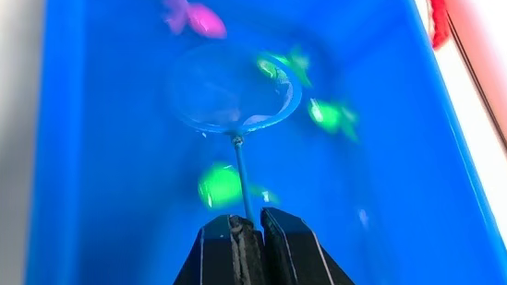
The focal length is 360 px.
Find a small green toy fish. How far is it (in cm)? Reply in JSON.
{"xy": [332, 118], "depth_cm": 22.1}
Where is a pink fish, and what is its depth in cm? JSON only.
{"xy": [201, 18], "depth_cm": 19.4}
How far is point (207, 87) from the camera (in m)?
0.18
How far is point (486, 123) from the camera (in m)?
0.37
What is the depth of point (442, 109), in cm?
17.8
